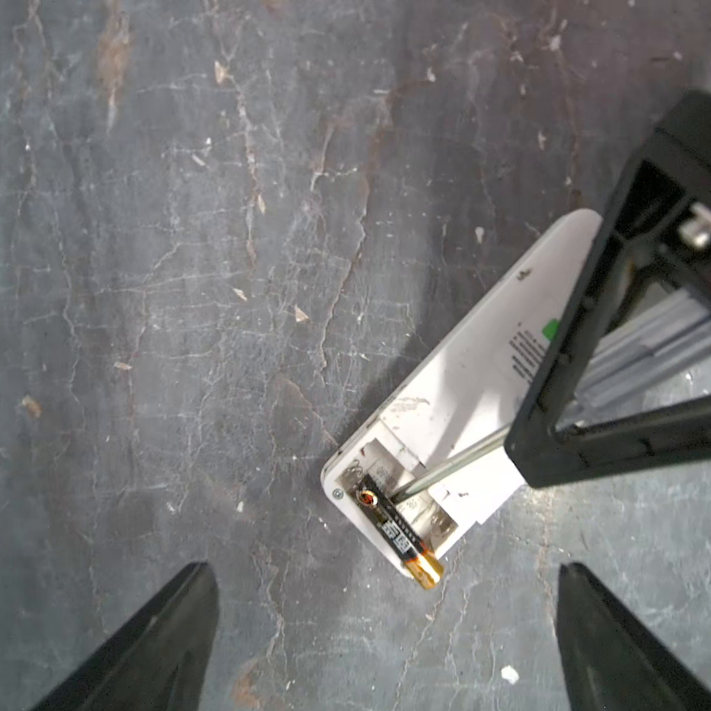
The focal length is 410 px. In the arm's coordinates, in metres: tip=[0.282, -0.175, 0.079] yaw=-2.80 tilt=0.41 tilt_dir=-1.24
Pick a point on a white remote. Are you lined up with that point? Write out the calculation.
White remote: at (462, 381)
Going straight down, the gripper lands at: (378, 493)
Gap right in the image ≈ 0.030 m
Gap up in the image ≈ 0.038 m
Image right, in the arm's axes = (cos(yaw), sin(yaw)) = (cos(-2.80), sin(-2.80)) = (-0.942, -0.335)
Image up, in the arm's axes = (-sin(yaw), cos(yaw)) = (0.335, -0.942)
Move = gap right * image right + gap up * image up = 0.030 * (-0.942, -0.335) + 0.038 * (0.335, -0.942) = (-0.016, -0.046) m
New position = tip + move = (0.282, -0.175) + (-0.016, -0.046) = (0.266, -0.221) m
Distance to move = sqrt((-0.016)^2 + (-0.046)^2) = 0.049 m
Lined up (within 0.02 m)? 0.049 >= 0.02, so no
